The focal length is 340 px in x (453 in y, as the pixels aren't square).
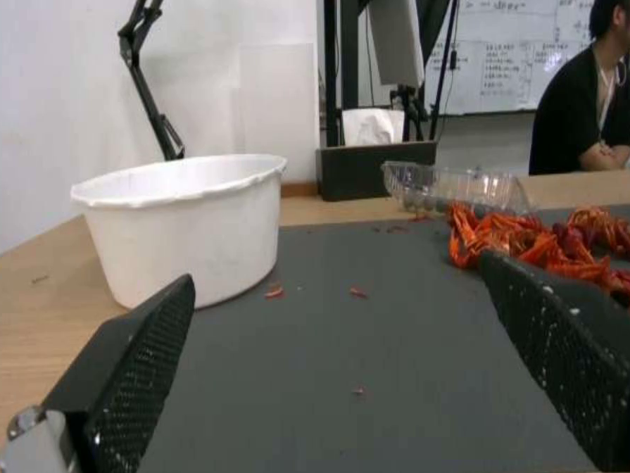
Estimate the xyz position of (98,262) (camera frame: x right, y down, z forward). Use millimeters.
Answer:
(-295, 27, 453)

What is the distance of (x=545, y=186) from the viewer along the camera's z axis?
71.8cm

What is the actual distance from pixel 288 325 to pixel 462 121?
281.1cm

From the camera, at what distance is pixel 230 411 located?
218mm

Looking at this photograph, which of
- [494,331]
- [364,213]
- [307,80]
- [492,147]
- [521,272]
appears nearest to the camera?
[521,272]

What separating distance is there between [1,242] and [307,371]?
89.0 cm

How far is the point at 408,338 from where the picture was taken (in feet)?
0.913

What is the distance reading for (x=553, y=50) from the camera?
2465 millimetres

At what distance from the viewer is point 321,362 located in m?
0.256

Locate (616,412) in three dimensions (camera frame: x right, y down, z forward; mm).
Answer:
(60, 26, 68)

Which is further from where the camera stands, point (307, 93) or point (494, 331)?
point (307, 93)

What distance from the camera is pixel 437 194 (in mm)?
517

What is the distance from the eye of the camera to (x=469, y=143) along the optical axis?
2.788m

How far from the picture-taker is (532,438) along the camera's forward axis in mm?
190

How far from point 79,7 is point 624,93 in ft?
7.380

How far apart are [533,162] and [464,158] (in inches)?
36.62

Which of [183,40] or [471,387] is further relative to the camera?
[183,40]

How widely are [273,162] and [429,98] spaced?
231.0 cm

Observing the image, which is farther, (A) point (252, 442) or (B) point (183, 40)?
(B) point (183, 40)

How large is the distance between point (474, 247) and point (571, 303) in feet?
1.021

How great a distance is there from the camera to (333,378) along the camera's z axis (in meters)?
0.240

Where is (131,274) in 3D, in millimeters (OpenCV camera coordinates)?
(-170, 27, 310)

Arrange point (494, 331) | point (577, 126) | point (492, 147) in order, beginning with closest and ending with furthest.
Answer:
point (494, 331)
point (577, 126)
point (492, 147)
